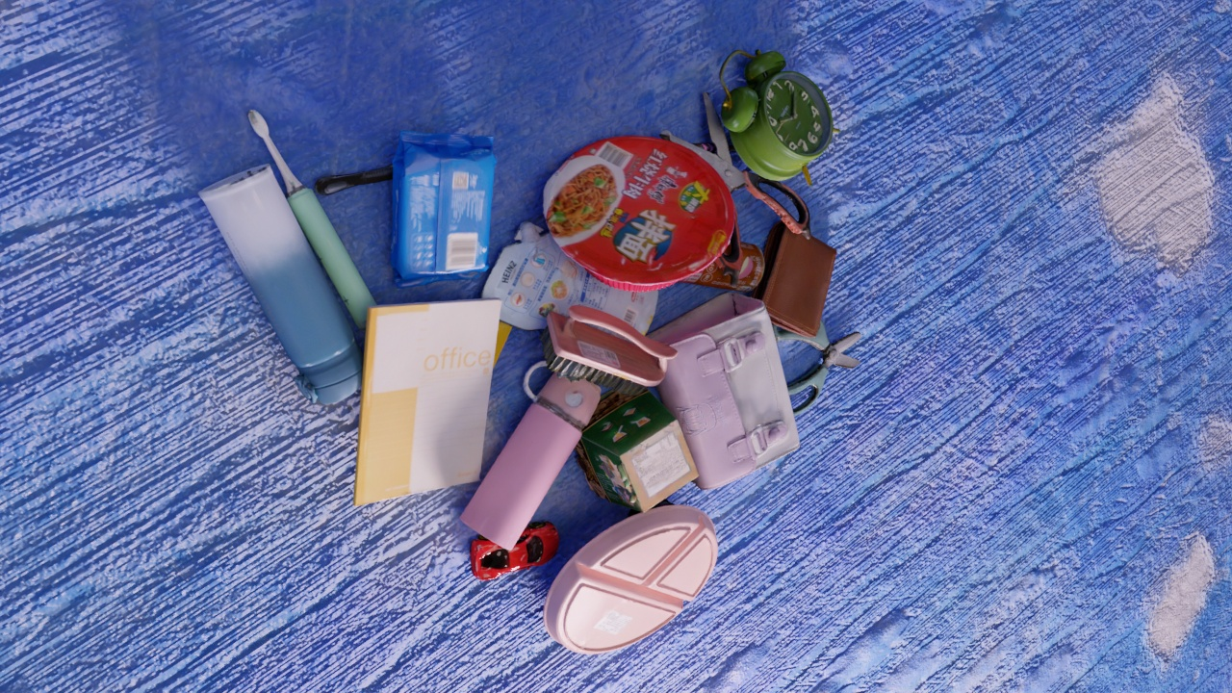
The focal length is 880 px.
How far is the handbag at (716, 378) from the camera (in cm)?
103.6
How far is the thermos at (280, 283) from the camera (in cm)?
79.9
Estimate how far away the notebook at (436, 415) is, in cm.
87.7
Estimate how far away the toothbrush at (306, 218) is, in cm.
81.6
